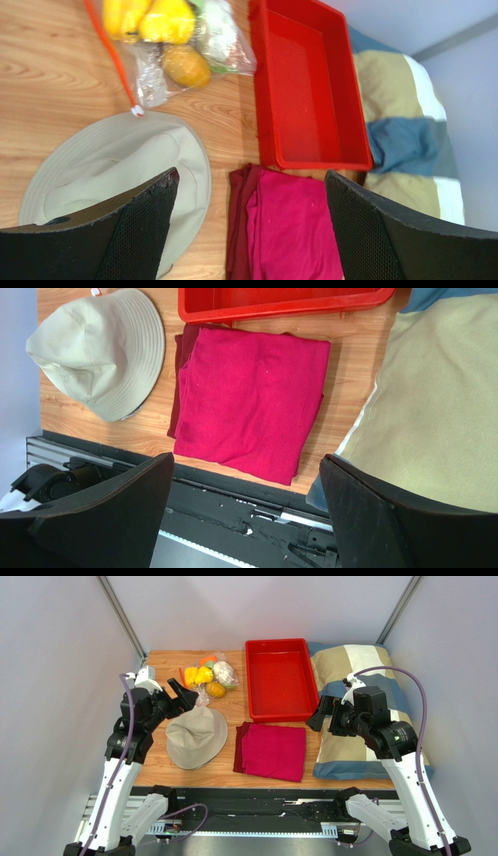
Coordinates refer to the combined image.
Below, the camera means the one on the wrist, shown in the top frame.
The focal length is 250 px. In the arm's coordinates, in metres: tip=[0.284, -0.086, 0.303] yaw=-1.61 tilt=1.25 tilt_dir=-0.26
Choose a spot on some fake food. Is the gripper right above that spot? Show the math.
Fake food: at (167, 35)
Going straight down, the gripper lands at: (149, 203)
Offset right in the image ≈ -0.022 m (as if seen from straight overhead; perspective puts the point's pixel right of the landing spot)
Offset up in the image ≈ 0.242 m
Image right, in the arm's axes = (cos(yaw), sin(yaw)) = (cos(-1.61), sin(-1.61)) = (-0.039, -0.999)
Image up, in the arm's axes = (-sin(yaw), cos(yaw)) = (0.999, -0.039)
Move = offset right × image right + offset up × image up = -0.022 × (-0.039, -0.999) + 0.242 × (0.999, -0.039) = (0.243, 0.013) m
Target = tip + move = (0.284, -0.086) + (0.243, 0.013) = (0.527, -0.073) m
Distance to move = √(0.243² + 0.013²) = 0.243 m
Lined up (within 0.02 m)? 0.243 ≥ 0.02, so no
